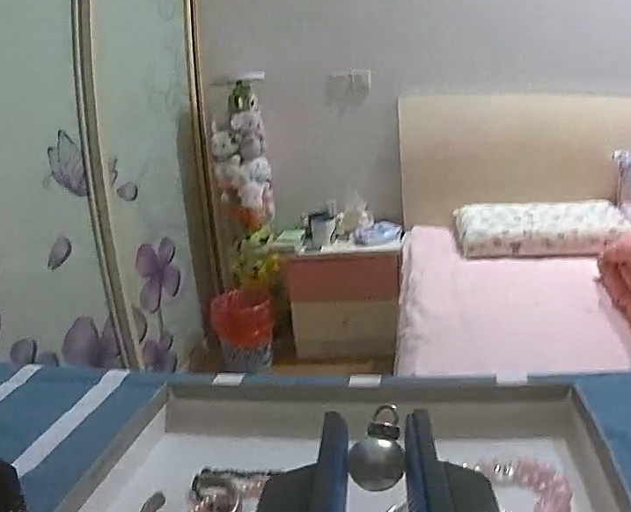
A straight line from the round silver pendant at (x=377, y=460) to the tray at (x=586, y=419) would be 270 millimetres long.
distance from the spot at pixel (x=564, y=135) to the spot at pixel (x=210, y=407) is roughly 2057 millimetres
Straight-line distance, the spot at pixel (x=101, y=390) to the spot at pixel (x=209, y=215): 1998 millimetres.
The tray at (x=586, y=419) lies at roughly 318 millimetres from the camera.
The direct distance between the spot at pixel (x=51, y=190) and the spot at pixel (x=473, y=405) works out to 1365 millimetres.
Of the spot at pixel (x=210, y=407) and the round silver pendant at (x=377, y=460), the lower depth value goes to the round silver pendant at (x=377, y=460).
